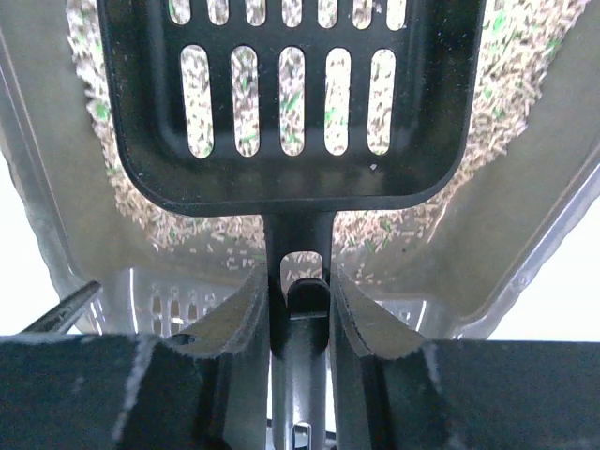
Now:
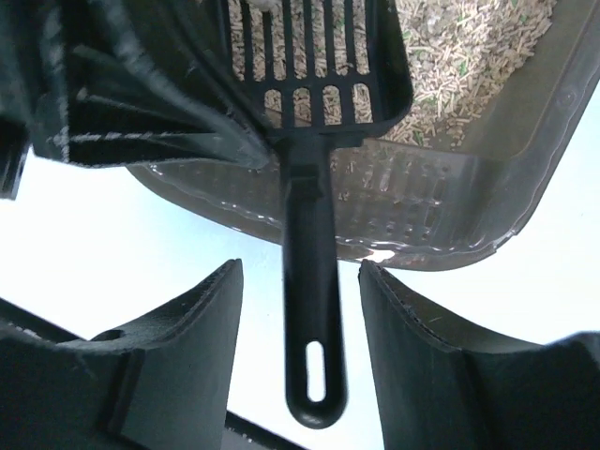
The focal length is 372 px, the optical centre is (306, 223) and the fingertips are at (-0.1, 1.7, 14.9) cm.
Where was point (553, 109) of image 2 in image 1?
[505, 289]
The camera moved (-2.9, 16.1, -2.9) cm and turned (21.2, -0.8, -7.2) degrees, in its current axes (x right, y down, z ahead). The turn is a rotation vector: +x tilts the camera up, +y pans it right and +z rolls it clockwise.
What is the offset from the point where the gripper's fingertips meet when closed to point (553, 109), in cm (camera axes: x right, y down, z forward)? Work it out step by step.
Same point in image 1: (505, 289)
Lens distortion: small
With the camera's turn undone = (505, 289) rotated by (-21.2, 0.8, 7.2) degrees = (525, 481)
Disparity in y = 481 - 109 = 372 px
Pixels from centre = 481 - 223 = 258 px
Depth = (focal length × move down - pixels from centre × move ahead) / disparity = (372 × 16.1 - 258 × (-2.9)) / 372 = (5989.2 - (-748.2)) / 372 = 6737.4 / 372 = 18.1 cm
Right of the camera = (x - centre x) × depth / focal length = (553 - 306) × 18.1 / 372 = 12.0 cm
Down from the camera = (y - centre y) × depth / focal length = (109 - 223) × 18.1 / 372 = -5.5 cm
From the fingertips = (right, down, depth) - fingertips = (12.0, -5.5, 18.1) - (-0.1, 1.7, 14.9) = (12.1, -7.2, 3.2) cm
Is that point where the fingertips would close? no
